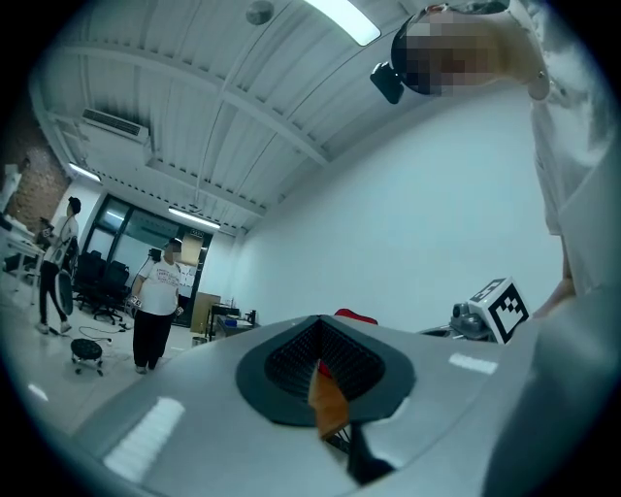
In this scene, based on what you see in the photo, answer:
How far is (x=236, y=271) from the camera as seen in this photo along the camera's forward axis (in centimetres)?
308.3

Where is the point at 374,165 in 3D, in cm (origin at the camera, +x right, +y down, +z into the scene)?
(55.1, -73.7, 116.2)

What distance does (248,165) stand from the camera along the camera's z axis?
1956mm

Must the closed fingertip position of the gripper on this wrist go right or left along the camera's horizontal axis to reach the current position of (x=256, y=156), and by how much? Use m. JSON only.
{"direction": "left", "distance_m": 0.808}

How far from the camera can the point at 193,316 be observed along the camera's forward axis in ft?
8.098

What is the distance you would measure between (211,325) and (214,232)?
2.430 m

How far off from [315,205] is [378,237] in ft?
2.913

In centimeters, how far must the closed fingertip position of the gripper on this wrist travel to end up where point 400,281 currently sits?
82.4

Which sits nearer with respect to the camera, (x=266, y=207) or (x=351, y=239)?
(x=351, y=239)

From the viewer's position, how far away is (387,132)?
115.4 centimetres

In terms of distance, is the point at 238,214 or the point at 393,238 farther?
the point at 238,214

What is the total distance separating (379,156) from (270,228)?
1.883 metres

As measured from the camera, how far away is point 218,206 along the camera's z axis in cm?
288.7

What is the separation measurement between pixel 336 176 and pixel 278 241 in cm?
111.5

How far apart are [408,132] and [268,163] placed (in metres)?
1.808

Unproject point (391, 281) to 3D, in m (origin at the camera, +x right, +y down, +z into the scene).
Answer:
(0.464, 0.206, 0.792)

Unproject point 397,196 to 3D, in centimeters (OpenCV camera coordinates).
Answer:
(59.6, -35.8, 92.1)

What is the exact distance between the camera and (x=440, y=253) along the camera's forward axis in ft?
2.086

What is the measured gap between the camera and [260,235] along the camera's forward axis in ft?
8.568

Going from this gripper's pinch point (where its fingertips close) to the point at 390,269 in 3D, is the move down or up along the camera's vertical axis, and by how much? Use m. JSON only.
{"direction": "down", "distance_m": 0.081}

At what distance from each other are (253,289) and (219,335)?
805 millimetres

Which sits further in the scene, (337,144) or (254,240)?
(254,240)

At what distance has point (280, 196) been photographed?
252.2 centimetres

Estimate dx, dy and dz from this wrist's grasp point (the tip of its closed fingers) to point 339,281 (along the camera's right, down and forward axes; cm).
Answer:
(18.9, 20.7, 95.6)

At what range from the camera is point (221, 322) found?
1461mm

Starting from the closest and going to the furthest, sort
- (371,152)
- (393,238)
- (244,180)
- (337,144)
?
(393,238)
(371,152)
(337,144)
(244,180)

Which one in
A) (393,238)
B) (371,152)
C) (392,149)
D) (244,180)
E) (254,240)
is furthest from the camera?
(254,240)
